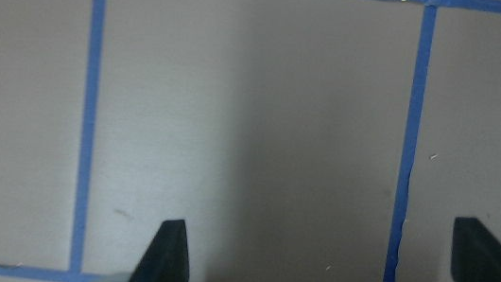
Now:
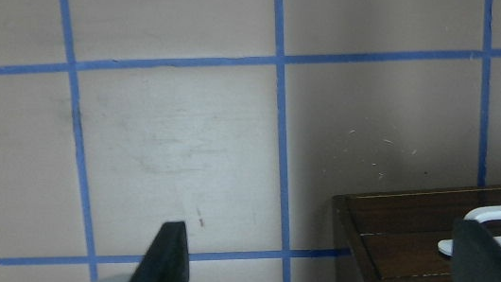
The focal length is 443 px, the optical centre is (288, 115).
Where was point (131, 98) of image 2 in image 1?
out of view
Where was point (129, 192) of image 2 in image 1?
out of view
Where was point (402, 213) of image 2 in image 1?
out of view
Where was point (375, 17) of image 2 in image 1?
[223, 236]
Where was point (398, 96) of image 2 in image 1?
out of view
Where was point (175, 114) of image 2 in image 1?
out of view
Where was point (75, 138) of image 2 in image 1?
out of view
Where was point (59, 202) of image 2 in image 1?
out of view
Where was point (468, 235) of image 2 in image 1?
on the gripper
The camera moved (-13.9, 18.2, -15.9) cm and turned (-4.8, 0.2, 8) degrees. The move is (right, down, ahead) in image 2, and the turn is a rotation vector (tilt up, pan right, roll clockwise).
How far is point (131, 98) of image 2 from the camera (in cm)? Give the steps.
Match in image 1: out of view, so can't triangulate
Depth by eye ≈ 51.3 cm
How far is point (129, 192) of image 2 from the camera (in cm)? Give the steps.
Match in image 1: out of view, so can't triangulate
Depth by eye ≈ 53.0 cm
